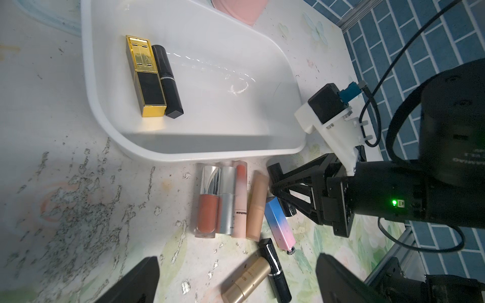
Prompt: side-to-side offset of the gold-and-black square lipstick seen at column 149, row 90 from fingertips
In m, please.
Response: 0.09 to the left

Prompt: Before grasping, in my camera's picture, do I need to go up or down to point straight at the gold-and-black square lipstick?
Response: up

